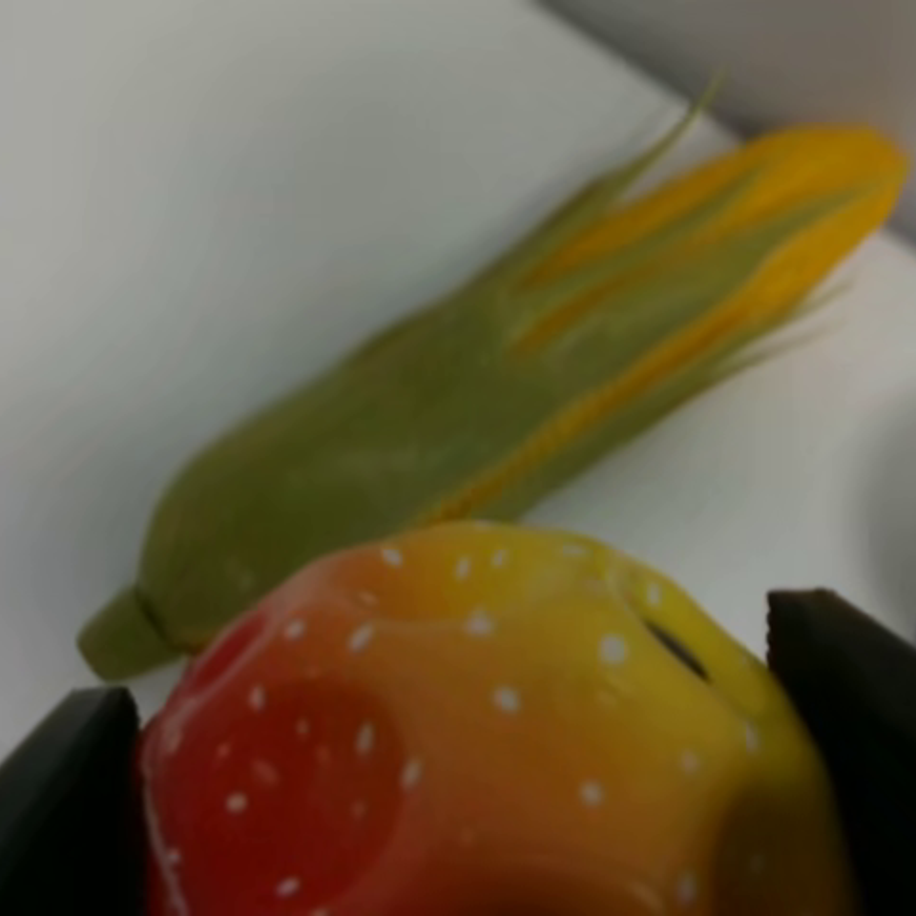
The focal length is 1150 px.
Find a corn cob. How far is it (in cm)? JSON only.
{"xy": [466, 422], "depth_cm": 24.3}
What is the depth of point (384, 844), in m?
0.082
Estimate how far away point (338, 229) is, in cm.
27.0
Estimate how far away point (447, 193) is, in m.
0.276
